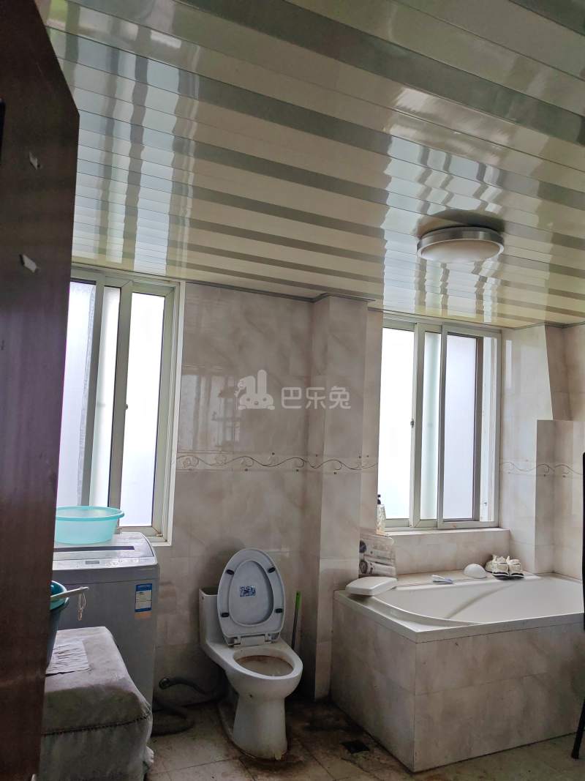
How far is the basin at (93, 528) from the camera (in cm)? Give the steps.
Edges: (55, 516), (123, 516)
Actual size ≈ 29.4 cm
Size in pixels = 123 - 55 = 68 px
Focal length ≈ 610 px
Distance from the camera = focal length · actual size / size in pixels = 610 · 29.4 / 68 = 263.7 cm
